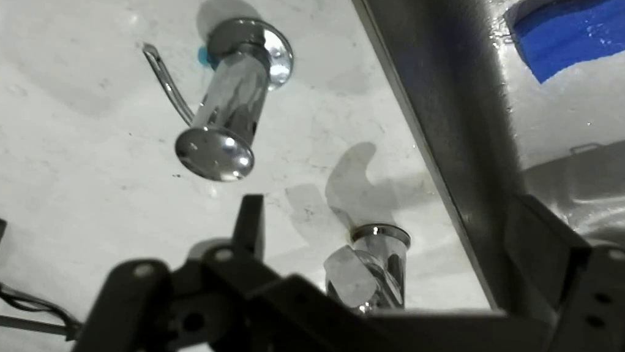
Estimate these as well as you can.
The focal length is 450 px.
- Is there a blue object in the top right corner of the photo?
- Yes, there is.
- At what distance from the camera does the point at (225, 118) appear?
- approx. 20.5 cm
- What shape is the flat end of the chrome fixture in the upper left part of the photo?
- Round, like a disc
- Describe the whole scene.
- Two shiny chrome fixtures stand on a pale countertop beside a stainless steel sink. A blue item lies in the sink at the upper right. Dark gripper parts fill the bottom edge of the view, and a black cable shows at the lower left.
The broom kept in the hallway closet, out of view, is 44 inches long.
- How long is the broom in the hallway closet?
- The broom is 44 inches long.
